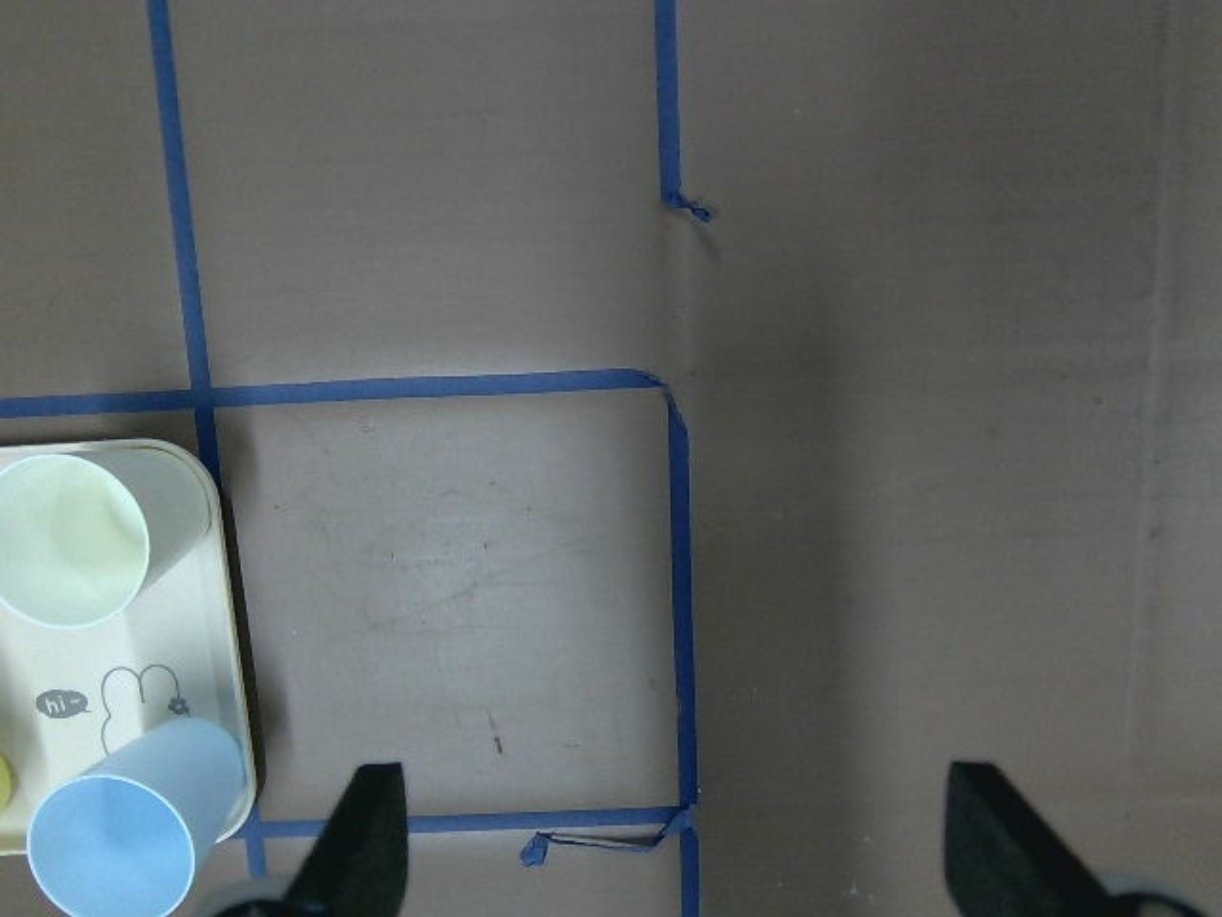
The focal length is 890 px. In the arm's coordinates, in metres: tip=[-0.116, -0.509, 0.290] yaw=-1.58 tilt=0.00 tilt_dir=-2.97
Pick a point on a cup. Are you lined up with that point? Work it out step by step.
Cup: at (121, 841)
Spot straight below the gripper: (644, 506)
Offset right in the picture ≈ -0.266 m
Offset up in the picture ≈ -0.160 m
Picture right, in the arm's axes = (cos(yaw), sin(yaw)) = (cos(-1.58), sin(-1.58)) = (-0.009, -1.000)
Picture up, in the arm's axes = (-sin(yaw), cos(yaw)) = (1.000, -0.009)
Move = offset right * picture right + offset up * picture up = -0.266 * (-0.009, -1.000) + (-0.160) * (1.000, -0.009) = (-0.158, 0.267) m
New position = tip + move = (-0.116, -0.509) + (-0.158, 0.267) = (-0.274, -0.242) m
Length of the move = sqrt((-0.158)^2 + 0.267^2) = 0.310 m
Lined up (within 0.02 m)? 0.310 >= 0.02, so no
